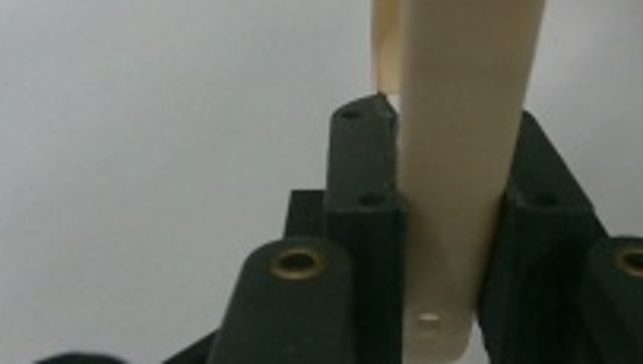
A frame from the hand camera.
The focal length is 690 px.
**Question:** Measure point <543, 261> to the spot @ <483, 26>, straight line. I need it in m.
**Answer:** Around 0.030 metres

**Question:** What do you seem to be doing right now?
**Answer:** I seem to be holding a pale, cream-coloured object between my gripper's jaws.

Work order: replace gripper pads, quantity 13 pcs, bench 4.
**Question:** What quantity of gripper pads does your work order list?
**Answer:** 13 pcs

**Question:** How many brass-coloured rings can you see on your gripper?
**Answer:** Two

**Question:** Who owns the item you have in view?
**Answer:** I can't tell who owns it from the photo.

